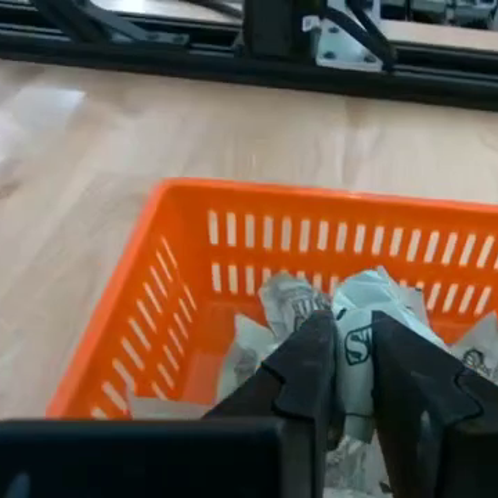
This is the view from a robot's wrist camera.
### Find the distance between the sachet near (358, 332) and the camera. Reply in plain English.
In camera coordinates, the sachet near (358, 332) has a depth of 99mm.

